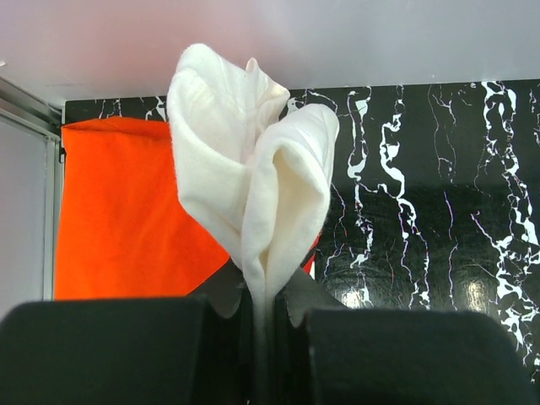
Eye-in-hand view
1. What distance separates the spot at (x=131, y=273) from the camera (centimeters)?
34.5 cm from the camera.
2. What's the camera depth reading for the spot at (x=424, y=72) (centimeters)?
It's about 35.7 cm away.
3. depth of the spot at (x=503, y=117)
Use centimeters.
That's 37.9 cm.
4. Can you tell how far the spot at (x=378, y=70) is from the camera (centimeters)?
About 34.8 cm from the camera.
